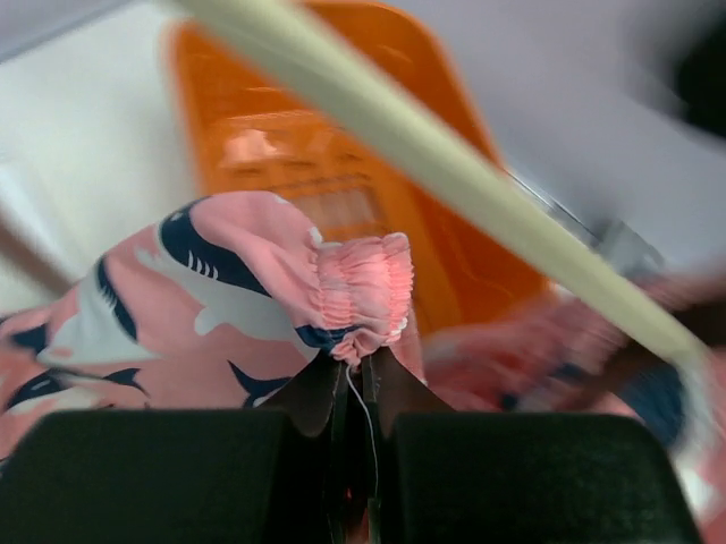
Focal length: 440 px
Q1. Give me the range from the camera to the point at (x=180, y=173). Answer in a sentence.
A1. That's 508 millimetres.

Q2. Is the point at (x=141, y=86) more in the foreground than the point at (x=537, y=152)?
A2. Yes

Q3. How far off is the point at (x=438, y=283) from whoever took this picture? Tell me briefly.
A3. 514 millimetres, roughly.

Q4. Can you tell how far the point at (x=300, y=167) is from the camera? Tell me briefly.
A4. 533 millimetres or so.

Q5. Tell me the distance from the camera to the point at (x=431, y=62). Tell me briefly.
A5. Estimated at 457 millimetres.

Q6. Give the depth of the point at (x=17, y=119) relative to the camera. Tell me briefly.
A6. Roughly 480 millimetres from the viewpoint.

